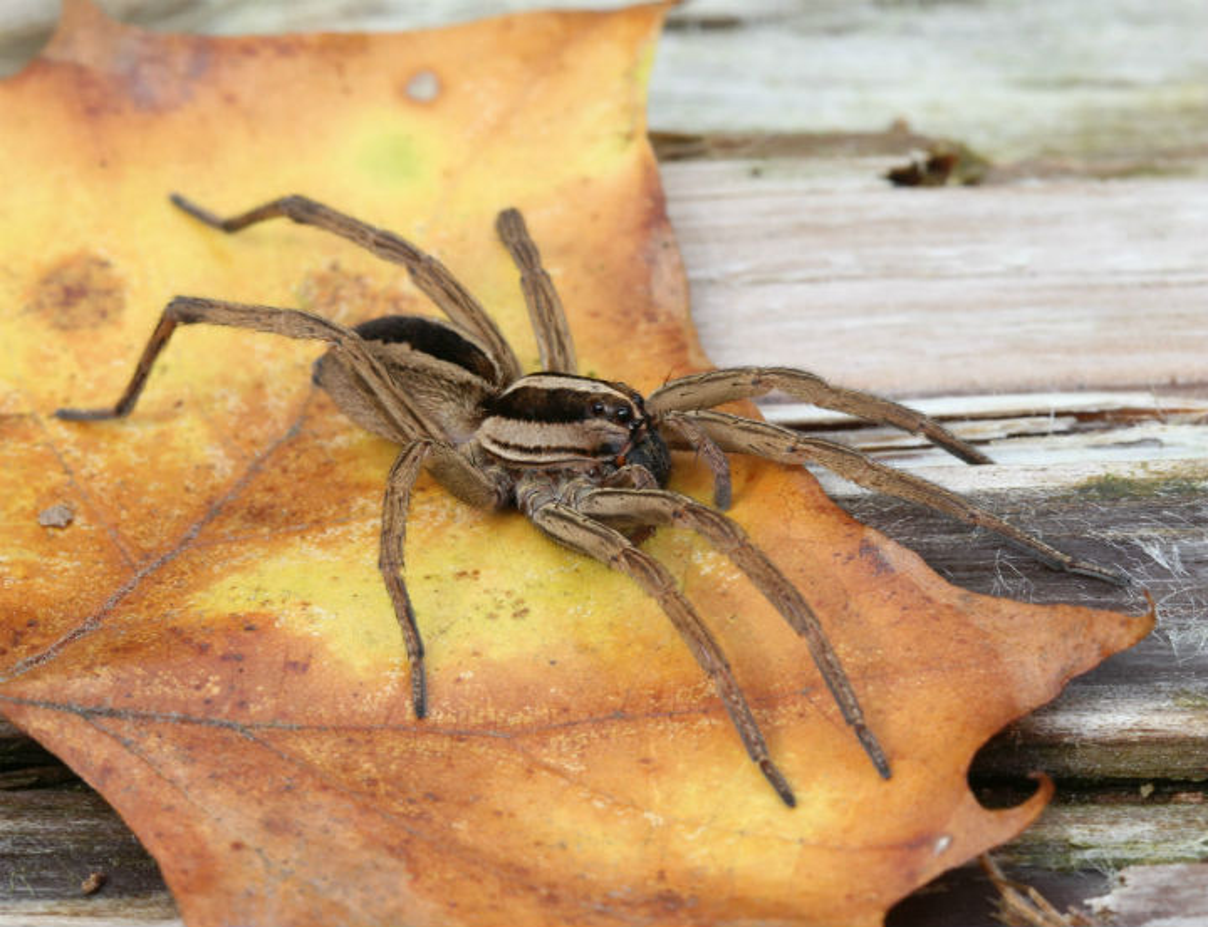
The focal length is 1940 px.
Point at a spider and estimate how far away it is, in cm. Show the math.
Location: (567, 446)
Endpoints: (173, 304), (1121, 580)
Apparent span = √((1121 − 173)² + (580 − 304)²) = 987 px
True span ≈ 6.2 cm
Depth = focal length × true span ÷ apparent span = 1940 × 6.2 ÷ 987 = 12.2 cm
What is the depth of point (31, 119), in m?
0.130
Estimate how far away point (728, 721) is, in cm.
10.2
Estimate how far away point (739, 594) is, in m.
0.109
